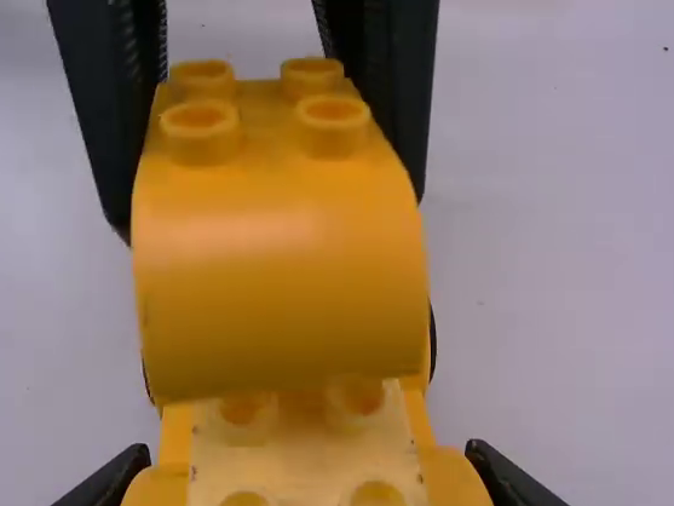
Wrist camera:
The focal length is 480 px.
left-right and up-down from the gripper's centerline to the yellow block near column 278, row 260 (inches) ... 0 to the left and 2 up
camera depth of the yellow block near column 278, row 260 (inches) ... 2
